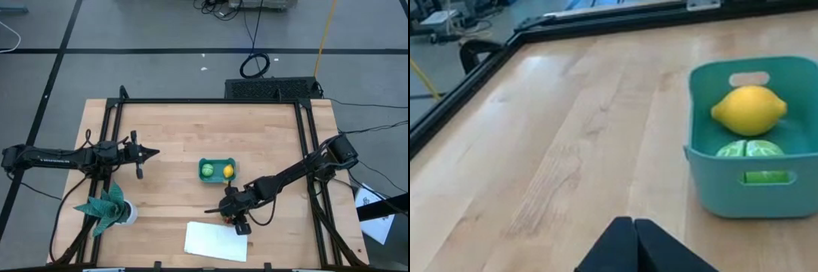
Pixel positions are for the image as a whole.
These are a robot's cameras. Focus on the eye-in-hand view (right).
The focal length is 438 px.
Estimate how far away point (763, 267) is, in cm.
26.8
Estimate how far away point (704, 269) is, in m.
0.078
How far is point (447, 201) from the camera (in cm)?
39.4
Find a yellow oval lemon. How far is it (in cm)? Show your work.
Position in the image: (748, 110)
Edge pixels: (730, 129), (770, 89)
Span in pixels = √((770 - 730)² + (129 - 89)²) = 57 px
Physical span ≈ 4.5 cm
Depth = focal length × physical span / span in pixels = 438 × 4.5 / 57 = 34.6 cm
